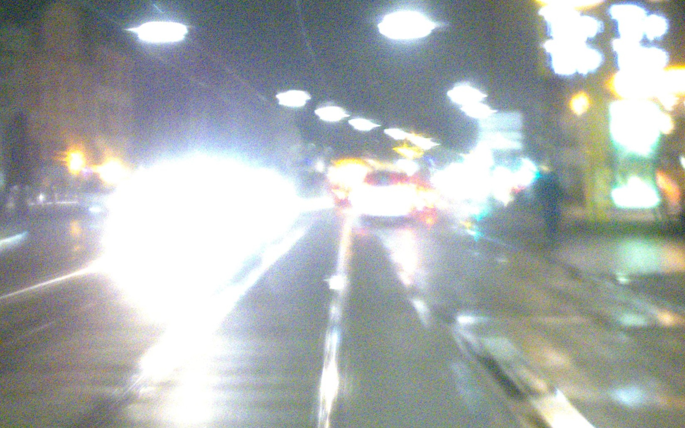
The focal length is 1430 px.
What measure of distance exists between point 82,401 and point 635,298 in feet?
35.8

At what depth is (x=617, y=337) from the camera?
14515 mm

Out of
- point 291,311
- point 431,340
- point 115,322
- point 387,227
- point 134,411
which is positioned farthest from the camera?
point 387,227

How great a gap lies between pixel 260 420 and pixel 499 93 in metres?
52.5

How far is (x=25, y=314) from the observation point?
680 inches

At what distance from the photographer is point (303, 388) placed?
10.6 metres

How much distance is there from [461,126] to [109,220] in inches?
695

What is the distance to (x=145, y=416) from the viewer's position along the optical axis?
964 centimetres

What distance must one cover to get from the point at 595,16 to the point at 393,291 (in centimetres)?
2545

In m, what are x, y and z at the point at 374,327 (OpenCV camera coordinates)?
(0.34, 1.20, 15.25)

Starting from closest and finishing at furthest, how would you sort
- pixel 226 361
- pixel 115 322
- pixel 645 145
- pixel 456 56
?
pixel 226 361, pixel 115 322, pixel 645 145, pixel 456 56

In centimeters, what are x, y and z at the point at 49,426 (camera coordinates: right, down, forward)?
(-184, 132, 900)

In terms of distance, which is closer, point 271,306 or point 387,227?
point 271,306

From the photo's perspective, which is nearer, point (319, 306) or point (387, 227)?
point (319, 306)

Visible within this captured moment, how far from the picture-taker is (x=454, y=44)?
199ft

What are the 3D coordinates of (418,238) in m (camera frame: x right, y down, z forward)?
(2.66, 0.85, 49.82)

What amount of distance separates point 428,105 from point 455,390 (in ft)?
167

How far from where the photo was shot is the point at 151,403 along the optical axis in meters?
9.71

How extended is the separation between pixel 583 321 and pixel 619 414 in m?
6.53

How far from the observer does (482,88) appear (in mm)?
60920

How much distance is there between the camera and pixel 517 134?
6076cm

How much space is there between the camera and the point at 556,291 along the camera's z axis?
1983 centimetres

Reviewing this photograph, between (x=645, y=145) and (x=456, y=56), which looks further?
(x=456, y=56)
